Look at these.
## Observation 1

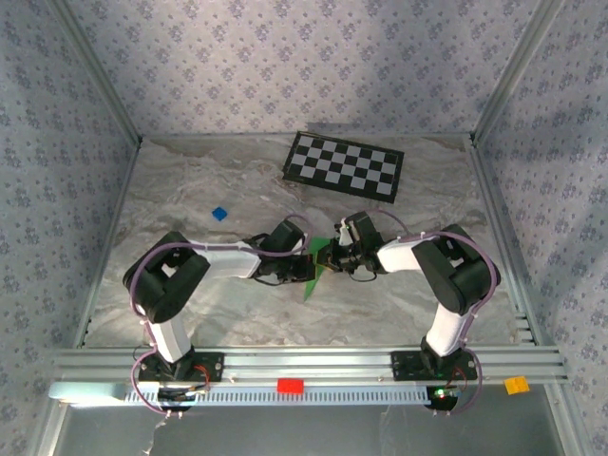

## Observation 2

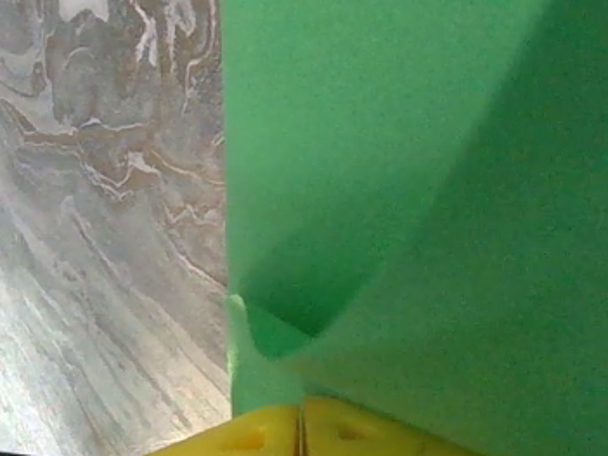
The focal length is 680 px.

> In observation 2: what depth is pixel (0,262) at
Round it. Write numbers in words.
Twenty-one centimetres.
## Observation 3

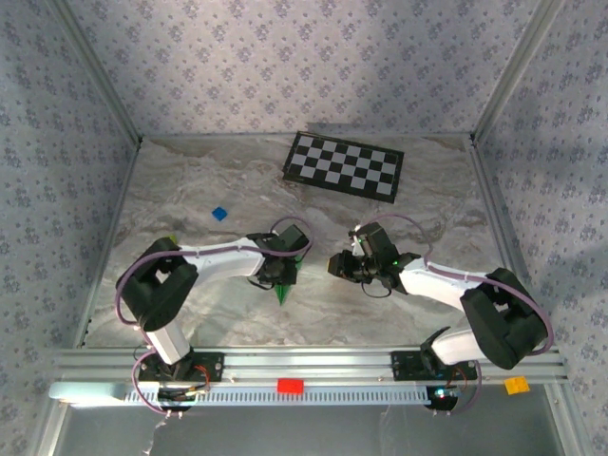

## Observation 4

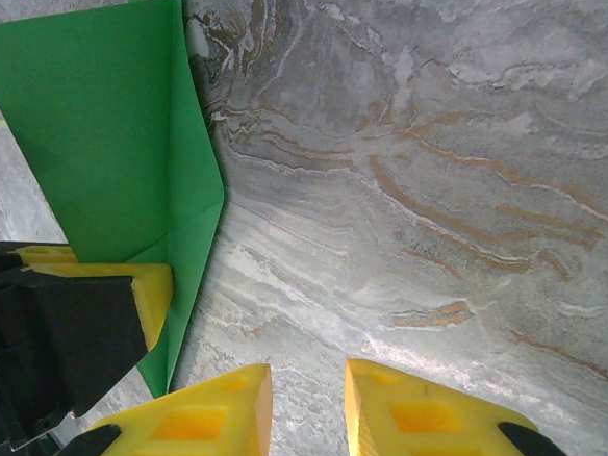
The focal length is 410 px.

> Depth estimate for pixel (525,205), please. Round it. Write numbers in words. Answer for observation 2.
Six centimetres.
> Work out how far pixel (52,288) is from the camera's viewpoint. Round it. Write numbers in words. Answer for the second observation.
Eighteen centimetres.
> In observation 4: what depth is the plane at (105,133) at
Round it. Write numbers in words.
Sixteen centimetres.
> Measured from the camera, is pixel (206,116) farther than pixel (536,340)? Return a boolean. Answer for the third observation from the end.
True
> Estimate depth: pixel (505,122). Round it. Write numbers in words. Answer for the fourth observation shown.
Ten centimetres.
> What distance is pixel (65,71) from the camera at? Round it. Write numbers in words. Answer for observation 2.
Fourteen centimetres.
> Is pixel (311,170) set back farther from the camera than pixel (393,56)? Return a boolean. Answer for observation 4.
True
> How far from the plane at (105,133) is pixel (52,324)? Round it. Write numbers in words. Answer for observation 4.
Eight centimetres.
